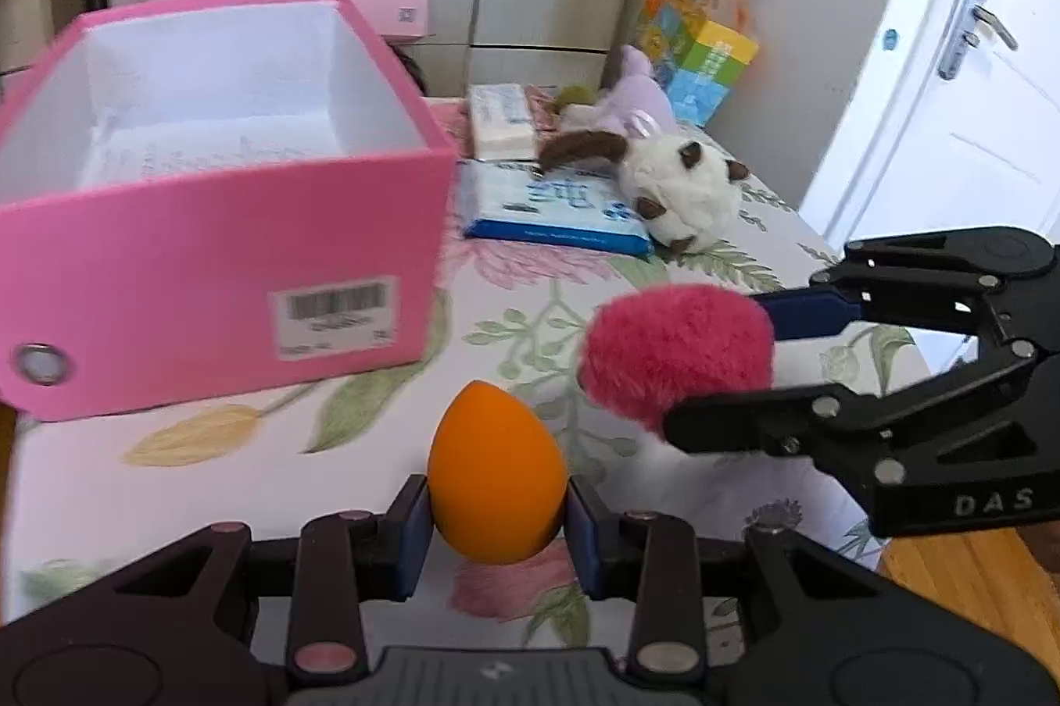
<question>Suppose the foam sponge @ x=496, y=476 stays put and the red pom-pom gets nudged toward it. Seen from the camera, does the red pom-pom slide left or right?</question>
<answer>Left.</answer>
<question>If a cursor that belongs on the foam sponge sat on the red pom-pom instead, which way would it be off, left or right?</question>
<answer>Right.</answer>
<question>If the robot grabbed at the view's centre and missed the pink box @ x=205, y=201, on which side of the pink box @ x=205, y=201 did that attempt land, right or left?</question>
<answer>Right.</answer>
